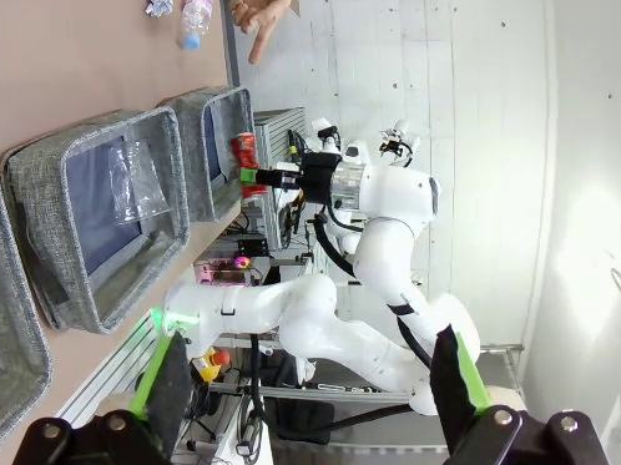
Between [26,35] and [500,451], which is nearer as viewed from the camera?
[500,451]

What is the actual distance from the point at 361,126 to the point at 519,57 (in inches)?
57.30

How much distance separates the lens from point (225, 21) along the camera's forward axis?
137.50 inches

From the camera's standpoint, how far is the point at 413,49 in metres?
3.37

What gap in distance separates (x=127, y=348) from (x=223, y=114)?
0.56 metres

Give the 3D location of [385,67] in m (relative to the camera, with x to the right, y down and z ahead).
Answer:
(0.617, -1.316, 3.448)

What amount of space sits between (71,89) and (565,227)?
3459 mm

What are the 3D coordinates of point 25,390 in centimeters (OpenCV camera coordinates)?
(-26.9, 15.3, 35.3)

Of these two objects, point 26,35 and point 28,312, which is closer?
point 28,312

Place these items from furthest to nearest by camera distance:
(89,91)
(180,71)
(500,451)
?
(180,71)
(89,91)
(500,451)

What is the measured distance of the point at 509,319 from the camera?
399.5 centimetres

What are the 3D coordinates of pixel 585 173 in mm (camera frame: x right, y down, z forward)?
(1890, -391, 2696)

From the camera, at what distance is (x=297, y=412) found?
9.309ft

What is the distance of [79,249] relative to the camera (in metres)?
0.41

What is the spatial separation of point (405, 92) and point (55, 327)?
135.13 inches

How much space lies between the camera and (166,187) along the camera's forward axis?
67.5 cm

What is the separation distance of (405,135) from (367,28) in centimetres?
99.5

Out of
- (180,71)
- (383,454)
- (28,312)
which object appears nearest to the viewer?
(28,312)

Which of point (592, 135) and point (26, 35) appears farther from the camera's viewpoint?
point (592, 135)

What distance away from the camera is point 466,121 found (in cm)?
348.5

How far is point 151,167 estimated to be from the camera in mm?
665

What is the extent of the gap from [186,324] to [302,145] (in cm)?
173.0

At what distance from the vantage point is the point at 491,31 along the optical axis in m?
3.21
